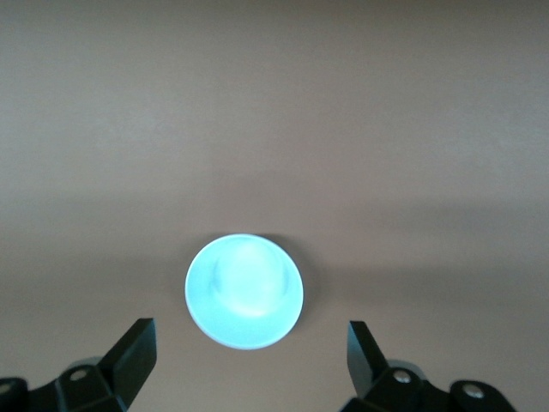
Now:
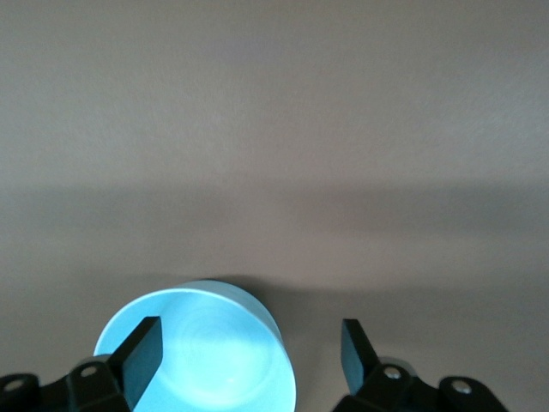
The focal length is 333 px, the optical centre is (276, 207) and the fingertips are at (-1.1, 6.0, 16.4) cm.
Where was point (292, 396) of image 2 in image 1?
[300, 307]
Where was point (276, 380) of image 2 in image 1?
[292, 295]
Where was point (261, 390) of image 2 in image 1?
[281, 304]
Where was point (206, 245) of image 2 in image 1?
[250, 215]
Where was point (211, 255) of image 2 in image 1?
[253, 221]
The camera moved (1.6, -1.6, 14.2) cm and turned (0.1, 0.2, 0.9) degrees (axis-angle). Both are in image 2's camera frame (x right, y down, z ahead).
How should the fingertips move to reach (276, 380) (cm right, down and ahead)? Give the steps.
Match in image 1: (292, 295)
Lens distortion: small
Corrected for the turn = (292, 295) rotated by (-0.1, -0.2, -0.9) degrees = (292, 295)
Parallax in y = 295 - 380 = -85 px
Pixels from centre = 295 - 207 = 88 px
Depth = (focal length * move down - pixels from centre * move ahead) / parallax = (333 * (-1.6) - 88 * 14.2) / (-85) = (-532.8 - 1249.6) / (-85) = -1782.4 / (-85) = 21.0 cm
Right of the camera = (x - centre x) * depth / focal length = (276 - 276) * 21.0 / 333 = 0.0 cm
Down from the camera = (y - centre y) * depth / focal length = (380 - 207) * 21.0 / 333 = 10.9 cm
From the fingertips = (right, down, depth) - fingertips = (0.0, 10.9, 21.0) - (-1.1, 6.0, 16.4) = (1.1, 4.9, 4.6) cm
Is that point where the fingertips would close? no
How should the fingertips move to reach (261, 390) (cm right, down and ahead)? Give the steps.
Match in image 1: (281, 304)
Lens distortion: small
Corrected for the turn = (281, 304) rotated by (-0.1, -0.2, -0.9) degrees = (281, 305)
Parallax in y = 305 - 390 = -85 px
Pixels from centre = 305 - 207 = 98 px
Depth = (focal length * move down - pixels from centre * move ahead) / parallax = (333 * (-1.6) - 98 * 14.2) / (-85) = (-532.8 - 1391.6) / (-85) = -1924.4 / (-85) = 22.6 cm
Right of the camera ~ -1.1 cm
Down from the camera ~ 12.6 cm
From the fingertips = (right, down, depth) - fingertips = (-1.1, 12.6, 22.6) - (-1.1, 6.0, 16.4) = (0.0, 6.6, 6.2) cm
Is that point where the fingertips would close? no
